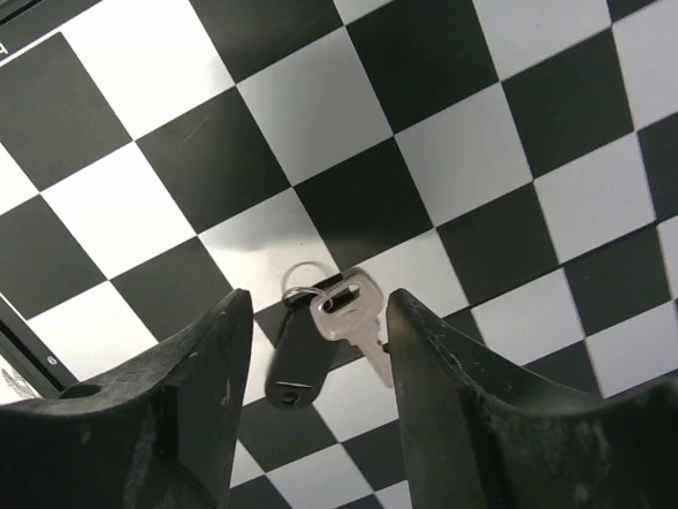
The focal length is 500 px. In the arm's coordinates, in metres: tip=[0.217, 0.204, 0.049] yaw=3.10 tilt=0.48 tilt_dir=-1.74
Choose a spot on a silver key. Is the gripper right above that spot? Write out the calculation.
Silver key: at (345, 324)
Spot straight below the gripper: (314, 264)
Gap right in the image ≈ 0.010 m
Gap up in the image ≈ -0.022 m
Image right, in the arm's axes = (cos(yaw), sin(yaw)) = (cos(3.10), sin(3.10)) = (-0.999, 0.042)
Image up, in the arm's axes = (-sin(yaw), cos(yaw)) = (-0.042, -0.999)
Move = gap right × image right + gap up × image up = 0.010 × (-0.999, 0.042) + (-0.022) × (-0.042, -0.999) = (-0.009, 0.022) m
Goal = tip + move = (0.217, 0.204) + (-0.009, 0.022) = (0.208, 0.226) m
Distance to move = √((-0.009)² + 0.022²) = 0.024 m
Lined up (within 0.02 m)? 0.024 ≥ 0.02, so no
